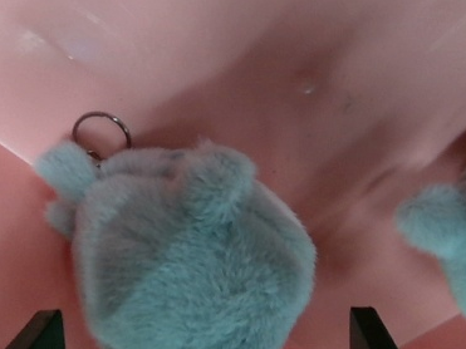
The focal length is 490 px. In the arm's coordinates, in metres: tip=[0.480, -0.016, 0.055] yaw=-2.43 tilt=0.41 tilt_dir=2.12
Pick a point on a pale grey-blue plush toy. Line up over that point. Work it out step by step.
Pale grey-blue plush toy: at (195, 260)
Where the gripper would land: (207, 316)
Gap right in the picture ≈ -0.002 m
Gap up in the picture ≈ 0.030 m
Picture right, in the arm's axes = (cos(yaw), sin(yaw)) = (cos(-2.43), sin(-2.43)) = (-0.757, -0.653)
Picture up, in the arm's axes = (-sin(yaw), cos(yaw)) = (0.653, -0.757)
Move = gap right × picture right + gap up × picture up = -0.002 × (-0.757, -0.653) + 0.030 × (0.653, -0.757) = (0.021, -0.021) m
New position = tip + move = (0.480, -0.016) + (0.021, -0.021) = (0.501, -0.037) m
Length of the move = √(0.021² + (-0.021)²) = 0.030 m
Lined up before moving (within 0.02 m)? 0.030 ≥ 0.02, so no
